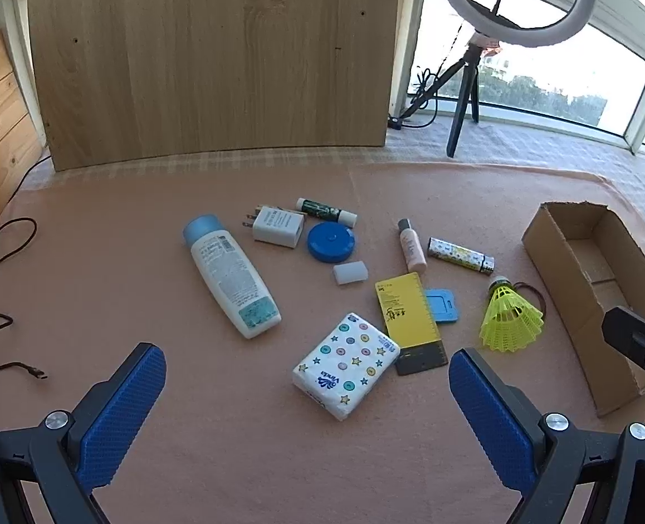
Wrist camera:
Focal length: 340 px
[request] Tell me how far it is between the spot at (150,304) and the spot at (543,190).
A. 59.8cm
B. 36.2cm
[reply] A. 59.8cm
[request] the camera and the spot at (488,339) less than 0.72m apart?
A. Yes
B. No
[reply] A. Yes
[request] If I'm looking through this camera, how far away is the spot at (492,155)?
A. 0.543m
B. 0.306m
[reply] A. 0.543m
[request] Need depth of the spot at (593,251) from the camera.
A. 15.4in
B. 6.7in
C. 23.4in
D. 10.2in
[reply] A. 15.4in
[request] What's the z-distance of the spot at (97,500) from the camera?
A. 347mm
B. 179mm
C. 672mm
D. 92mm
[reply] B. 179mm
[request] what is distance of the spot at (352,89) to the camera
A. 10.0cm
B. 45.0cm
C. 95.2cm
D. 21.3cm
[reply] B. 45.0cm
